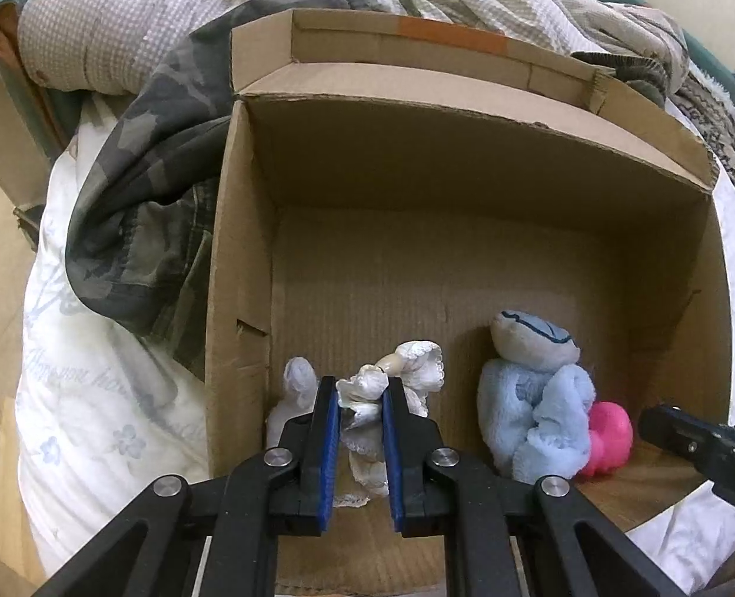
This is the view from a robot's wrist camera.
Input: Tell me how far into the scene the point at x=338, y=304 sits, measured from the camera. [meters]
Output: approximately 0.212 meters
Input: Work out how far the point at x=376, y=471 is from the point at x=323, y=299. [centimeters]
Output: approximately 11.4 centimeters
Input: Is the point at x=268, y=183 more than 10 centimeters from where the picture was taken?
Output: yes
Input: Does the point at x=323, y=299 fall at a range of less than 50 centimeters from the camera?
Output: yes
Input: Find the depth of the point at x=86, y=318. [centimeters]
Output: approximately 20.1 centimeters
